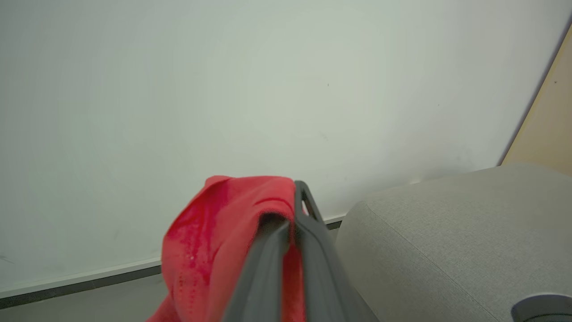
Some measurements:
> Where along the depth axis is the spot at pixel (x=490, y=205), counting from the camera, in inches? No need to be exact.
22 inches
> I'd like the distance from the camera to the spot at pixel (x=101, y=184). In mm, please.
525 millimetres
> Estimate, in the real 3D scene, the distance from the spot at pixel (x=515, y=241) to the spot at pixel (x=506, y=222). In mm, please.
67 millimetres
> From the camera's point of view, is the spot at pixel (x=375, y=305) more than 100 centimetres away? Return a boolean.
false
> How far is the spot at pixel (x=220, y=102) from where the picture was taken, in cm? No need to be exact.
56 centimetres
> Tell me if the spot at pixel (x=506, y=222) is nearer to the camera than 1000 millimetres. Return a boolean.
true
